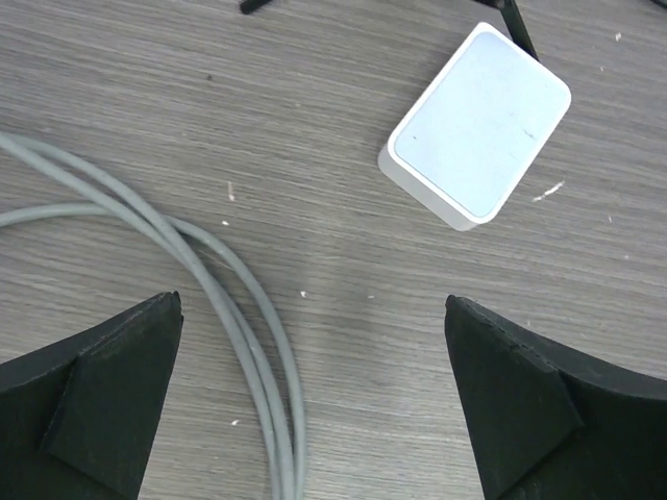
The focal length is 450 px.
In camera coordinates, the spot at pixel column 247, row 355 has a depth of 22.1 centimetres.
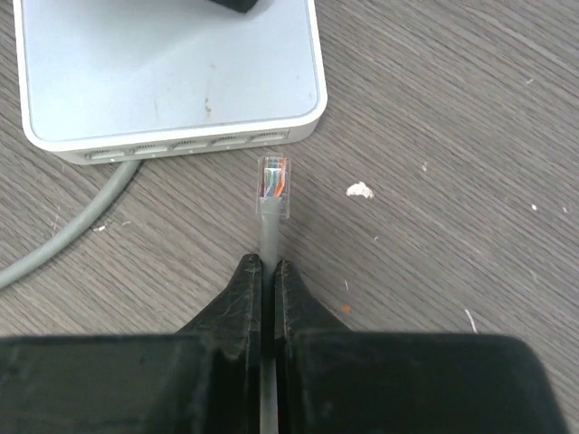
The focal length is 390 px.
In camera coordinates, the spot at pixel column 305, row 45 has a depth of 13.5 centimetres.
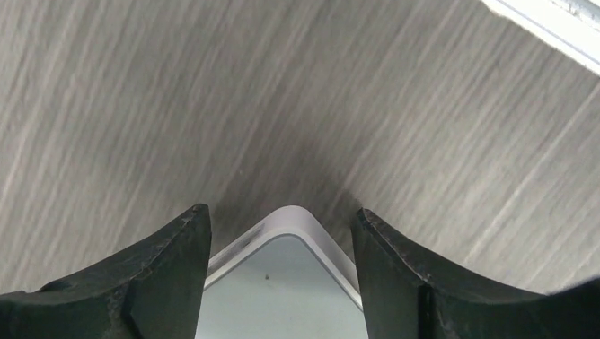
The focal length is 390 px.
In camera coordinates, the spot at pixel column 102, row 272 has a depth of 8.2 centimetres.
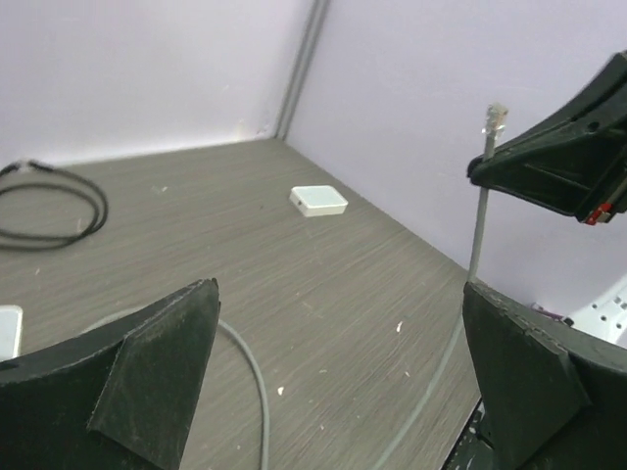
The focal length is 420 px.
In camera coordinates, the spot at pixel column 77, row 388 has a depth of 7.4 centimetres.
